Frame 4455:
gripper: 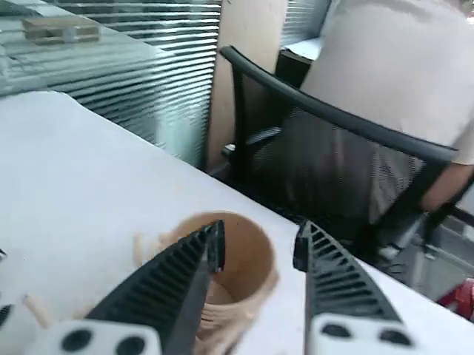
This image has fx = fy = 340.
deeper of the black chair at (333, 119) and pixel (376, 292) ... the black chair at (333, 119)
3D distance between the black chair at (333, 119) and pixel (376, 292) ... 51 cm
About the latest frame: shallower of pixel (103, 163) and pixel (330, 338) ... pixel (330, 338)
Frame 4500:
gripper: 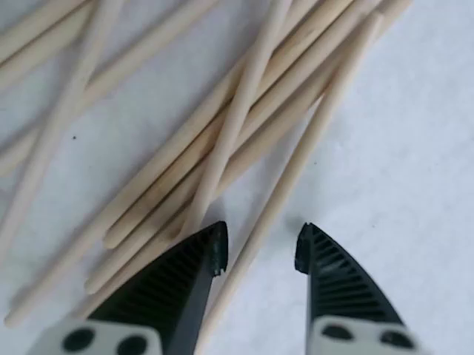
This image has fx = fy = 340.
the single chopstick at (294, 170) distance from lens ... 13 cm
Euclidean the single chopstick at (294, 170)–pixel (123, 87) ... 7 cm
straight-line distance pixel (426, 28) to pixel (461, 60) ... 2 cm
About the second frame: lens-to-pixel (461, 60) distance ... 13 cm
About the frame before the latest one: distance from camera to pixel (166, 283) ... 10 cm
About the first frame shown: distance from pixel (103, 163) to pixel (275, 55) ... 116 cm
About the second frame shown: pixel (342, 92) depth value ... 13 cm
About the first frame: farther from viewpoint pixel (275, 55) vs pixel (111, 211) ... pixel (275, 55)
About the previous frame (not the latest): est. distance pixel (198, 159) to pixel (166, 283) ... 134 cm
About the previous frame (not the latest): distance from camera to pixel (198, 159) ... 142 cm
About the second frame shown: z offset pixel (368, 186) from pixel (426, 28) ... 2 cm
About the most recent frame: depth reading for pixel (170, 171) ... 13 cm
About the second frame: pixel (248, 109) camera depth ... 12 cm
